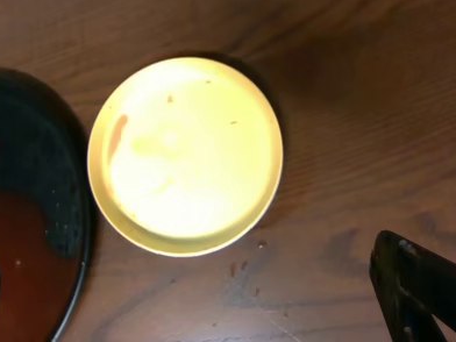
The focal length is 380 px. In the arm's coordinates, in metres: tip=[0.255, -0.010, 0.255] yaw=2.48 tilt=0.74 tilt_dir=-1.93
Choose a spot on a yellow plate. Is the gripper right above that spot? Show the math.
Yellow plate: pixel (185, 142)
Going straight down, the gripper lands at: (251, 245)
Offset right in the picture ≈ -0.058 m
Offset up in the picture ≈ 0.097 m
Picture right, in the arm's axes = (cos(yaw), sin(yaw)) = (cos(2.48), sin(2.48)) = (-0.789, 0.614)
Picture up, in the arm's axes = (-sin(yaw), cos(yaw)) = (-0.614, -0.789)
Move = offset right × picture right + offset up × picture up = -0.058 × (-0.789, 0.614) + 0.097 × (-0.614, -0.789) = (-0.014, -0.112) m
Goal = tip + move = (0.255, -0.010) + (-0.014, -0.112) = (0.241, -0.122) m
Length of the move = √((-0.014)² + (-0.112)²) = 0.113 m
Lined up (within 0.02 m)? 0.113 ≥ 0.02, so no
